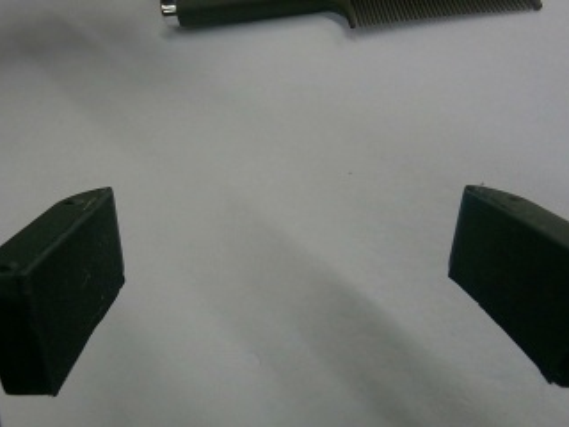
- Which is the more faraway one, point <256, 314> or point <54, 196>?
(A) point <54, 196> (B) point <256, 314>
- (A)
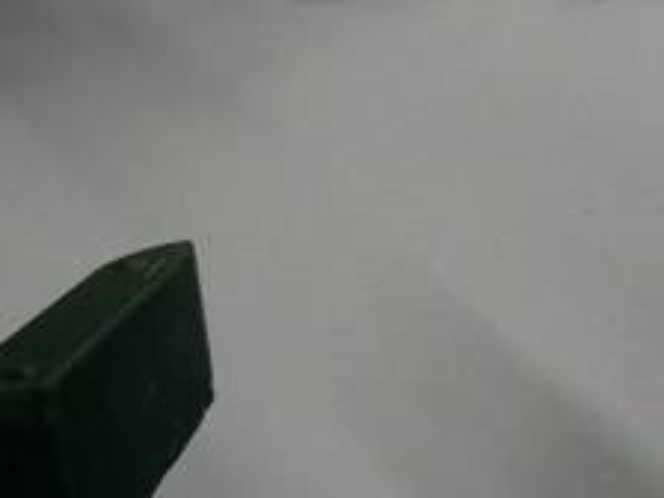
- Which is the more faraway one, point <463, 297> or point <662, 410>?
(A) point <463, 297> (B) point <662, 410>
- (A)
